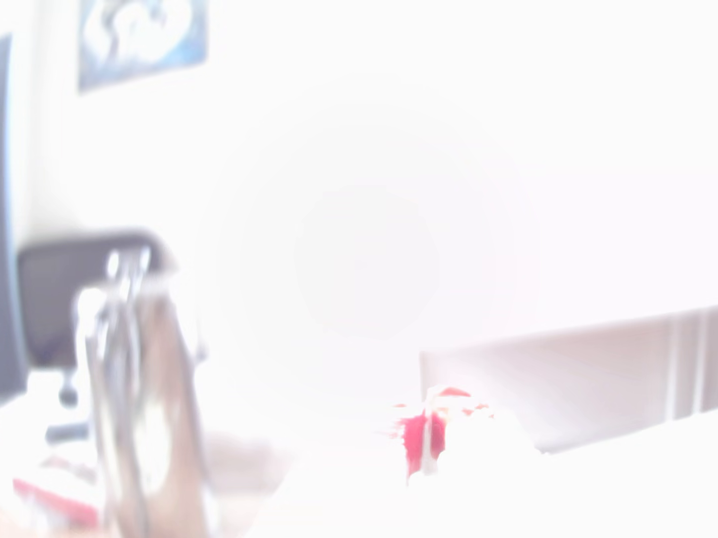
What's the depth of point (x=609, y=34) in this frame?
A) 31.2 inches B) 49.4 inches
B
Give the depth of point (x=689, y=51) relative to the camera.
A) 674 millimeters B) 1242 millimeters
B
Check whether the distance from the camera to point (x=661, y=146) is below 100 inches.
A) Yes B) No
A
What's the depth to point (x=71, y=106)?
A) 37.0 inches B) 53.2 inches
B
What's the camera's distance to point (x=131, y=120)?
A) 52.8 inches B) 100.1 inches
A
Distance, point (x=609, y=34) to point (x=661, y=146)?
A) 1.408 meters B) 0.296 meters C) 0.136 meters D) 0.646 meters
B
